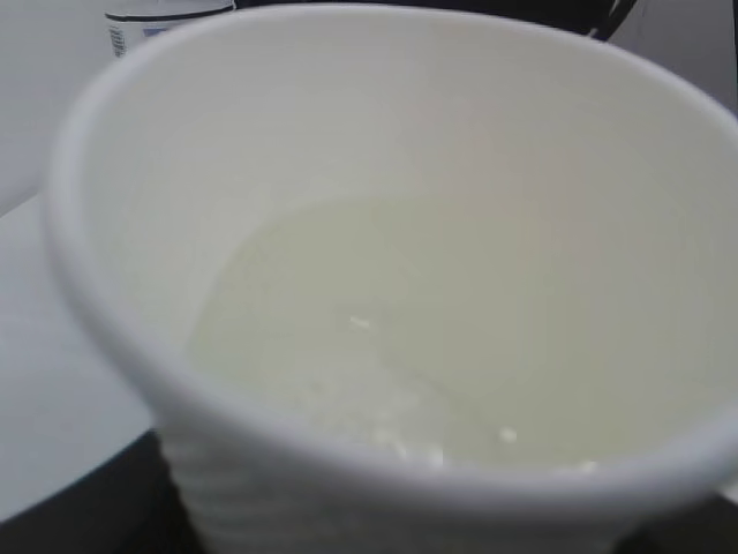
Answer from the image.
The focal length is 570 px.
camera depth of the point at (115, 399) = 33 centimetres
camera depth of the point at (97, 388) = 34 centimetres
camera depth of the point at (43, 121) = 55 centimetres
